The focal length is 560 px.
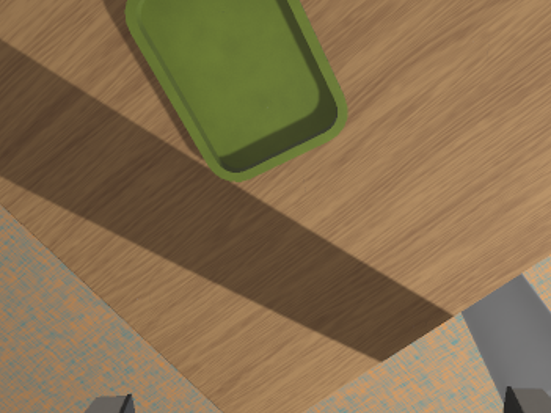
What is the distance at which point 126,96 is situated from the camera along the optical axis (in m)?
0.41

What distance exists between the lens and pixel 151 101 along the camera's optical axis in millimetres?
411

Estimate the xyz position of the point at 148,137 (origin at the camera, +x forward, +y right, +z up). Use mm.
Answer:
(421, -94, 51)

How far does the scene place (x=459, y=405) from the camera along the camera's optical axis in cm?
138.6

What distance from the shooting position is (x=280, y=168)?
0.42 metres

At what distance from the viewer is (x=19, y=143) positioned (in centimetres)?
42.9

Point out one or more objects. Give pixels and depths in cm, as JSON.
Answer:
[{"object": "tray", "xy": [237, 57], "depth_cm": 39.3}]

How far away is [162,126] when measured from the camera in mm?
417

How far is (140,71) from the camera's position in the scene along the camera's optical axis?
0.40 metres

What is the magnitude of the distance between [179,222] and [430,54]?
22.7 cm

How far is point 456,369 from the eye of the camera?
1347 millimetres

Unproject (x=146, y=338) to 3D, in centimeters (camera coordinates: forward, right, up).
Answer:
(48.4, -11.0, -11.3)
